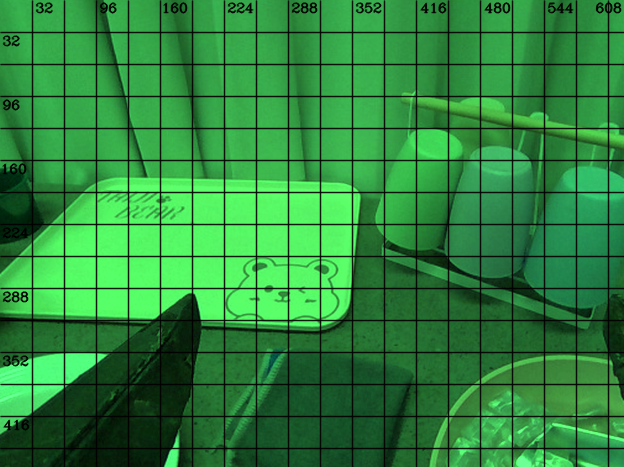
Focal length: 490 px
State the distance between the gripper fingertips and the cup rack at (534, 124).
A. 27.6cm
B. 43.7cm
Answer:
B
